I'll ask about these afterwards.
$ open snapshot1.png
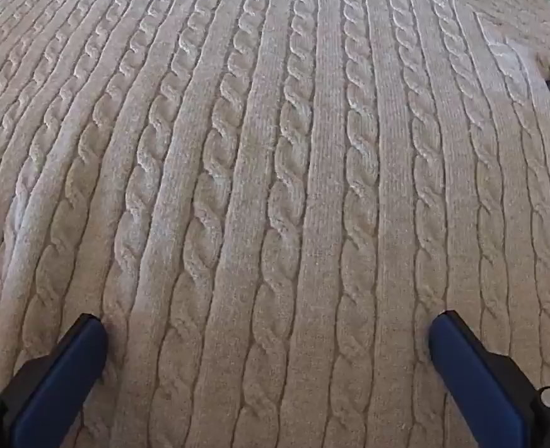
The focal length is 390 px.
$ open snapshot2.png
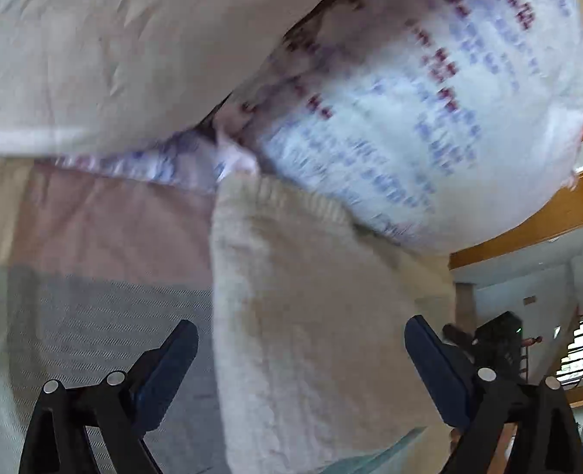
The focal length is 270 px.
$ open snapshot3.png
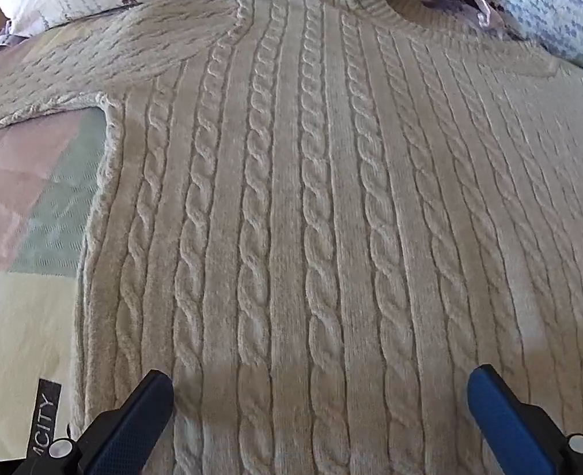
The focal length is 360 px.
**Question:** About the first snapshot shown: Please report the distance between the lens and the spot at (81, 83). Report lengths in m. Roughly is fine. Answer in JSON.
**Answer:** {"value_m": 0.13}

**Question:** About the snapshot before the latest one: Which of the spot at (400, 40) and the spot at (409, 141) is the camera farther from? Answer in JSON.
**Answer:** {"value": "spot at (409, 141)"}

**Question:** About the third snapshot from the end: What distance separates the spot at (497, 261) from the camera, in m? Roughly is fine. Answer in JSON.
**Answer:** {"value_m": 0.11}

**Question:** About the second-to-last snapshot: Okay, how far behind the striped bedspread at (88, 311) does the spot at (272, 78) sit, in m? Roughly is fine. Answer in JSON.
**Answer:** {"value_m": 0.05}

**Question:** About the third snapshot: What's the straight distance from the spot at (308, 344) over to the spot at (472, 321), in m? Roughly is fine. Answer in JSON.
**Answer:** {"value_m": 0.06}

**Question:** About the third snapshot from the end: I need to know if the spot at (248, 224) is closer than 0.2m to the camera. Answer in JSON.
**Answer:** {"value": true}

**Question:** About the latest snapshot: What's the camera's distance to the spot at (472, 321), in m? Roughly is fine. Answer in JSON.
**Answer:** {"value_m": 0.11}

